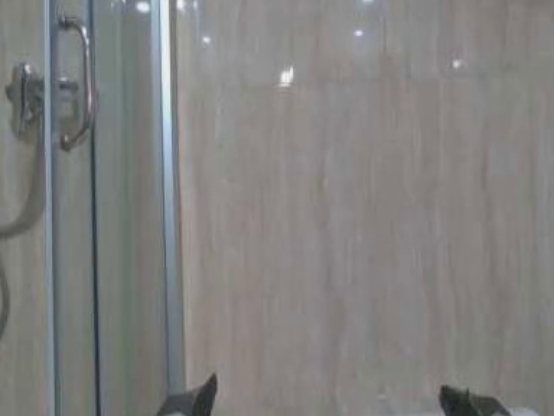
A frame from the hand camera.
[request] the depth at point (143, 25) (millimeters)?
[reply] approx. 1221 millimeters
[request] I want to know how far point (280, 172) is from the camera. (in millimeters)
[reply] approx. 1202 millimeters
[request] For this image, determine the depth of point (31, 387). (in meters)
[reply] approx. 1.208 meters
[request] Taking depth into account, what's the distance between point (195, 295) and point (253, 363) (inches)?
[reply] approx. 7.7 inches
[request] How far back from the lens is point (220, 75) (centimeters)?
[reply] approx. 123.2 centimeters
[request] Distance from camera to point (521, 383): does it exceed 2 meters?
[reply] no
